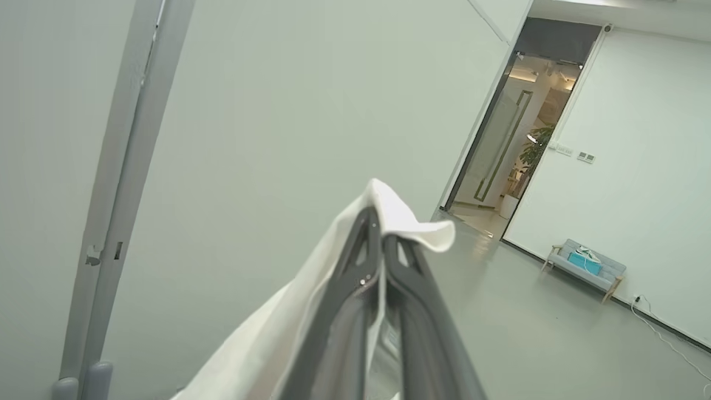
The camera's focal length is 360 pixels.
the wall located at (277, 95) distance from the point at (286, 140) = 9.4 centimeters.
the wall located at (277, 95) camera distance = 67.2 centimeters.
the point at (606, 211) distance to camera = 300.0 centimeters.
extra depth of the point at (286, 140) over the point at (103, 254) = 14.2 centimeters.
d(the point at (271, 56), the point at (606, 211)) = 332.2 centimeters.
